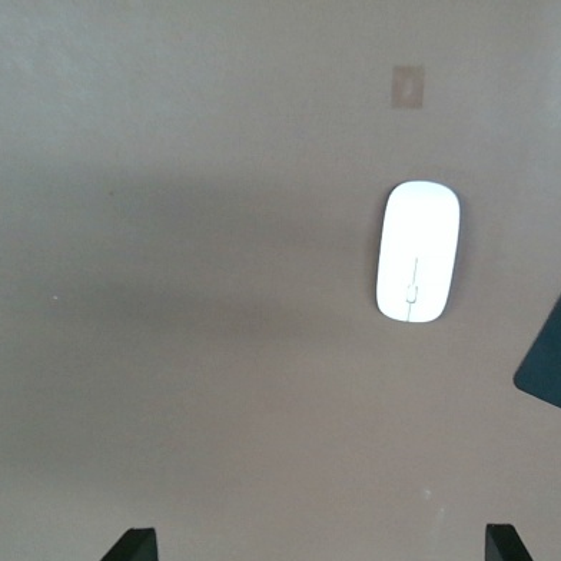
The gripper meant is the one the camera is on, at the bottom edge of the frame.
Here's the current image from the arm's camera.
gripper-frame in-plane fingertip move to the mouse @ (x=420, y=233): Right: 57 millimetres / up: 110 millimetres.
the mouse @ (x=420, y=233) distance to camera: 430 millimetres.
